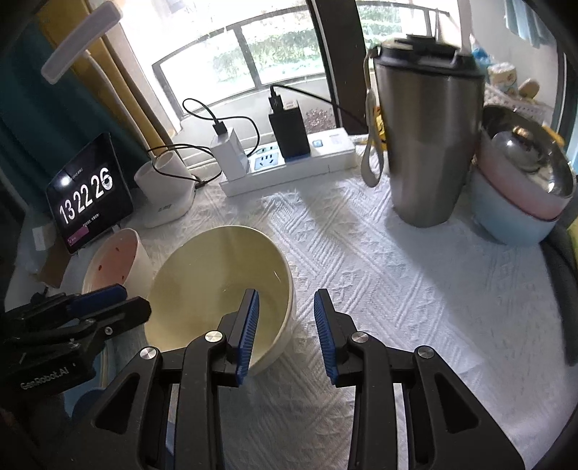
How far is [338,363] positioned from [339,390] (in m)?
0.091

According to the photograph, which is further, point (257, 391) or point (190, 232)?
point (190, 232)

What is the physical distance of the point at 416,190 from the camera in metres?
0.164

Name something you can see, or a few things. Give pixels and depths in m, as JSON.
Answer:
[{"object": "yellow bowl", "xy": [217, 289], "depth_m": 0.190}]

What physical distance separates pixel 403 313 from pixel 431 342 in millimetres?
35

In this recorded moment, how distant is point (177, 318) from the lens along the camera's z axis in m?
0.160

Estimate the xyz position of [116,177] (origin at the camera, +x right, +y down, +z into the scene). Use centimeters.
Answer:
(-30.5, -10.5, 30.5)

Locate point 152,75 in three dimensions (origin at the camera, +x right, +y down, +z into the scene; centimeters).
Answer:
(-109.4, -131.6, 122.3)

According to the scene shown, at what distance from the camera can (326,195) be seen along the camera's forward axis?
25.0cm

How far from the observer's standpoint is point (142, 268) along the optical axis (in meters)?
0.202

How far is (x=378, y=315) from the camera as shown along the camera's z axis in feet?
0.514

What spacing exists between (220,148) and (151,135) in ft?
0.613

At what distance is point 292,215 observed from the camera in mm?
246

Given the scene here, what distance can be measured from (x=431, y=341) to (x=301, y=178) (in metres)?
0.233

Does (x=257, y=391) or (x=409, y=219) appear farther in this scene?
(x=409, y=219)

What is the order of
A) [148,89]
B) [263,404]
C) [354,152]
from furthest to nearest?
[148,89], [354,152], [263,404]

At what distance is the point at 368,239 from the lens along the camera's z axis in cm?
20.1

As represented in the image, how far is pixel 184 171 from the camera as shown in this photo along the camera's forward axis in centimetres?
31.2
